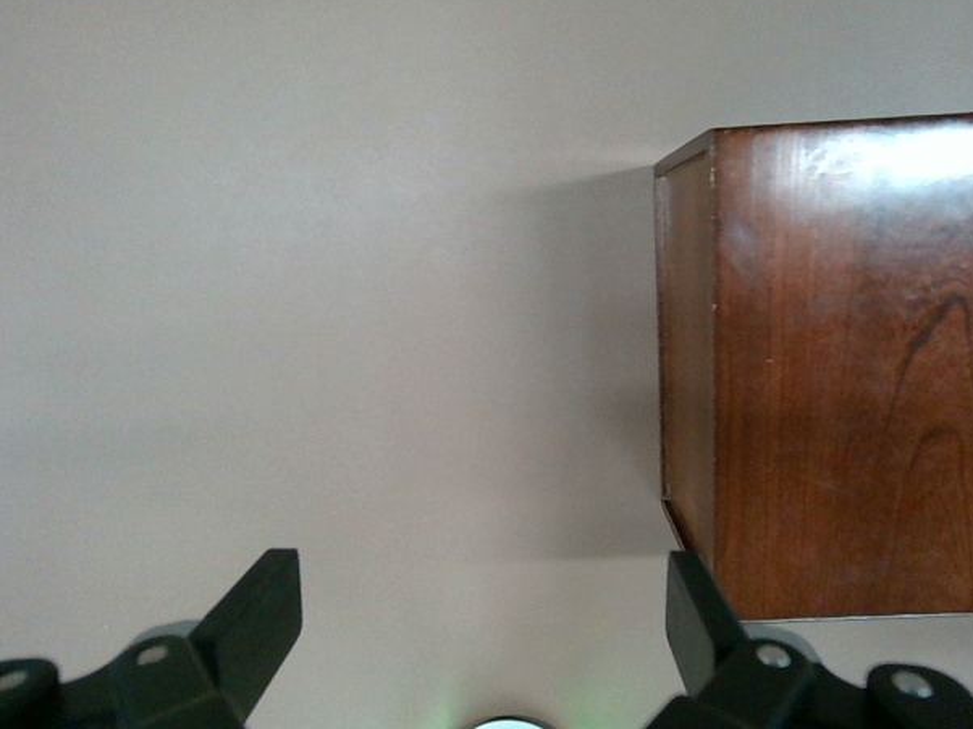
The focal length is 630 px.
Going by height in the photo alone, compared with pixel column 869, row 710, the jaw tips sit higher.
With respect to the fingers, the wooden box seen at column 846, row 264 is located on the right.
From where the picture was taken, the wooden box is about 402 millimeters away.
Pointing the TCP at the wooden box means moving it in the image up.
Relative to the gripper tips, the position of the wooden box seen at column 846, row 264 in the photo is higher.
